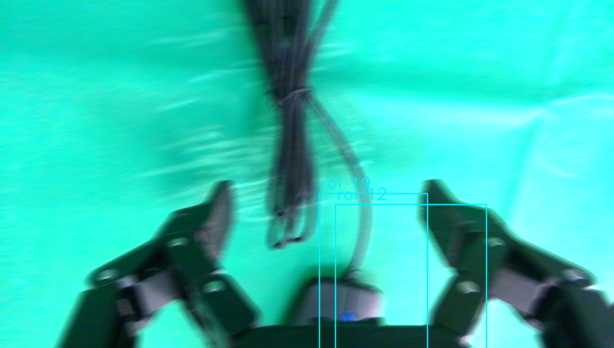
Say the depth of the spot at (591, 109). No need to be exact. 22 centimeters
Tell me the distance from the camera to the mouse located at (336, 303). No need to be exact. 19 centimeters
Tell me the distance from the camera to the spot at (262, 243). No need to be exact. 17 centimeters
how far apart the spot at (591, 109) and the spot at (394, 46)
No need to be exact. 16 centimeters
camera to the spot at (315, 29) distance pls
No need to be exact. 15 centimeters
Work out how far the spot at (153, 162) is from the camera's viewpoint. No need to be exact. 15 centimeters
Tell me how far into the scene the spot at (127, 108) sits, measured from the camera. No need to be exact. 14 centimeters
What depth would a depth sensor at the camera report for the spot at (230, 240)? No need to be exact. 17 centimeters
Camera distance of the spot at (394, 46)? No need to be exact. 16 centimeters
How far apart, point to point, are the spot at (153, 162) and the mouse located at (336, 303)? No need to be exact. 13 centimeters
